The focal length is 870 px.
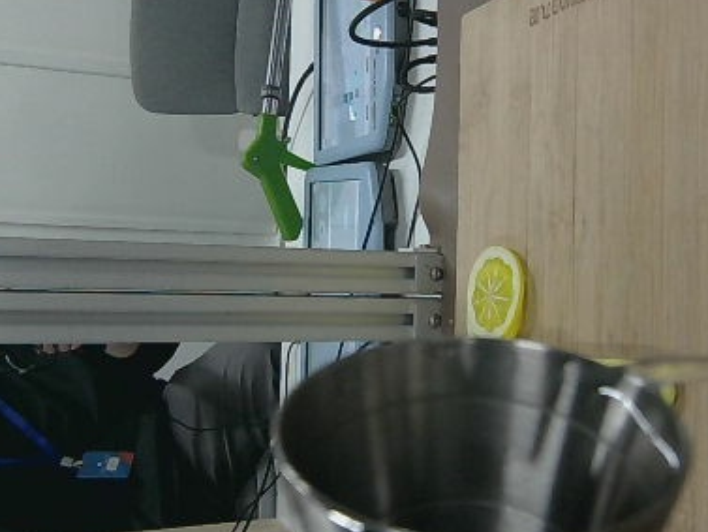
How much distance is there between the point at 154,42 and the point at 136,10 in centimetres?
8.5

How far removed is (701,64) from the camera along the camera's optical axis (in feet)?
1.237

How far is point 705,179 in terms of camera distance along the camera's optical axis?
0.374 m

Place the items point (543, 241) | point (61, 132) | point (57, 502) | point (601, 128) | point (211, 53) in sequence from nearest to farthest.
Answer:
1. point (601, 128)
2. point (543, 241)
3. point (57, 502)
4. point (211, 53)
5. point (61, 132)

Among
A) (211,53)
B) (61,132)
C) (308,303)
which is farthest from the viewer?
(61,132)

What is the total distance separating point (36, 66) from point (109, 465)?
1.234 meters

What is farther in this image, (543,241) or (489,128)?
(489,128)

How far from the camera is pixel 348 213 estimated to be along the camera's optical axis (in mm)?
1002

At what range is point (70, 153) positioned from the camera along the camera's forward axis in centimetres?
240.1

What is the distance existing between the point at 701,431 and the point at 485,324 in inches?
6.59

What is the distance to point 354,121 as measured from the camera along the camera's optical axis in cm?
100.3

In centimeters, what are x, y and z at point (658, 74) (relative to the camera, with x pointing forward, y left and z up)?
(40.2, -14.3, 9.0)

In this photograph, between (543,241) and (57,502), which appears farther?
(57,502)

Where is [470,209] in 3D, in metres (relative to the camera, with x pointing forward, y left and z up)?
(0.561, -0.075, 0.037)

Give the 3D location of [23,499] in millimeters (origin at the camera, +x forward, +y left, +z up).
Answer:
(1560, 574, -404)

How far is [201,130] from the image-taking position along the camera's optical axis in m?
2.528

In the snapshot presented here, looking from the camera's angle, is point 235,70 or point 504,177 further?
point 235,70

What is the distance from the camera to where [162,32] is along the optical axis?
80.44 inches

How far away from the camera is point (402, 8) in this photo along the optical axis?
91.6 centimetres

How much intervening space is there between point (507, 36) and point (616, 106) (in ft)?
0.390

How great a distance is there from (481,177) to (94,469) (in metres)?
1.267

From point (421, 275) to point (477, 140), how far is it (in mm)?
109

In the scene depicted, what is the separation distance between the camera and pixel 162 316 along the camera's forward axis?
54.7 cm
